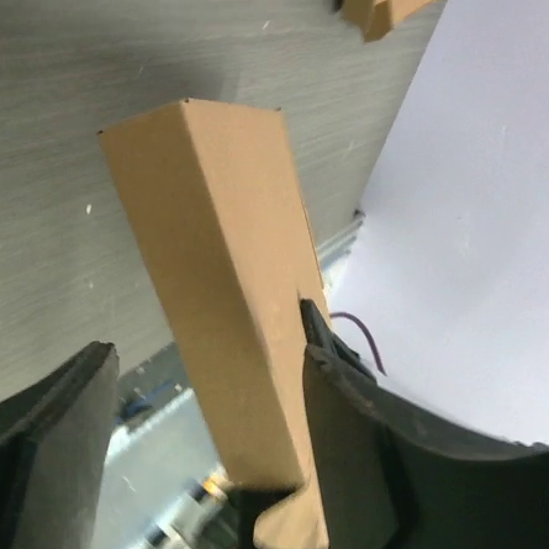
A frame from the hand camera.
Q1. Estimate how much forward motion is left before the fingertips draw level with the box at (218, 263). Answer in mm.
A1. 26 millimetres

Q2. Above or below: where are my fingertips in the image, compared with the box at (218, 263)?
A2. below

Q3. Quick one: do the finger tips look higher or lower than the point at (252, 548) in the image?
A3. higher

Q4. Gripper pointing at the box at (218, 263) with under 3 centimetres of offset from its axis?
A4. yes

